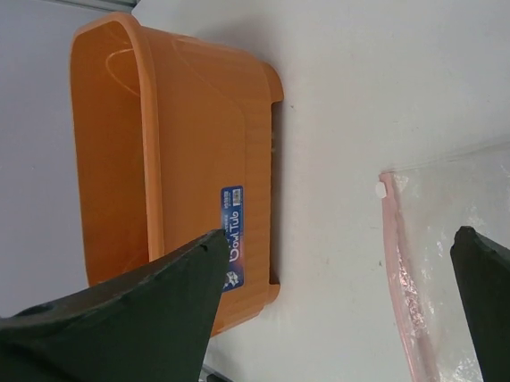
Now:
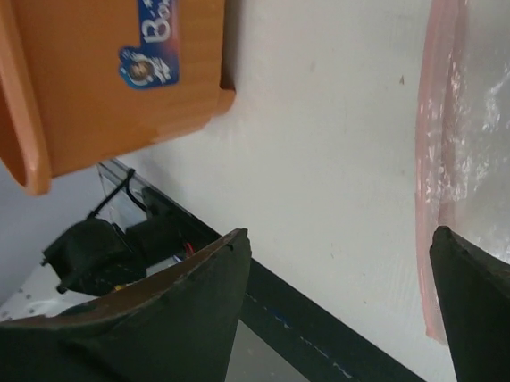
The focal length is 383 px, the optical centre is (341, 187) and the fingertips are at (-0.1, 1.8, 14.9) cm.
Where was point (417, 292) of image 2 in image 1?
out of view
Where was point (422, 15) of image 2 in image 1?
[381, 226]
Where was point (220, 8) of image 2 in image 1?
[267, 234]
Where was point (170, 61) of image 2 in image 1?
[238, 271]
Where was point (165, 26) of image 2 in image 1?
[236, 251]
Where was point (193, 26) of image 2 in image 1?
[252, 248]
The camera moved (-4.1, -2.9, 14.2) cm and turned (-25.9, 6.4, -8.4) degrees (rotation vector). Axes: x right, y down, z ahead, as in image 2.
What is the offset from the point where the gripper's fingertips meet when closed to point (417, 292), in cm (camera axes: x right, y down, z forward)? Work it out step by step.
Match in image 1: out of view, so can't triangulate
Depth by eye ≈ 28.8 cm
Right of the camera = (x - centre x) · depth / focal length = (417 - 341) · 28.8 / 383 = 5.7 cm
Down from the camera = (y - centre y) · depth / focal length = (292 - 187) · 28.8 / 383 = 7.9 cm
Offset = (right, down, depth) - fingertips = (5.7, 7.9, 28.8) - (-0.1, 1.8, 14.9) = (5.8, 6.1, 13.9) cm
Is that point where the fingertips would close? no
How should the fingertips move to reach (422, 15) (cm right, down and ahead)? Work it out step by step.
Match in image 1: (381, 226)
Lens distortion: small
Without the rotation = (381, 226) rotated by (25.9, -6.4, 8.4) degrees = (345, 50)
Disparity in x = 345 - 422 = -77 px
Pixels from centre = 345 - 341 = 4 px
Depth = (focal length · move right - pixels from centre · move ahead) / disparity = (383 · (-4.1) - 4 · 14.2) / (-77) = (-1570.3 - 56.8) / (-77) = -1627.1 / (-77) = 21.1 cm
Right of the camera = (x - centre x) · depth / focal length = (422 - 341) · 21.1 / 383 = 4.5 cm
Down from the camera = (y - centre y) · depth / focal length = (15 - 187) · 21.1 / 383 = -9.5 cm
Offset = (right, down, depth) - fingertips = (4.5, -9.5, 21.1) - (-0.1, 1.8, 14.9) = (4.6, -11.3, 6.2) cm
Is that point where the fingertips would close? no
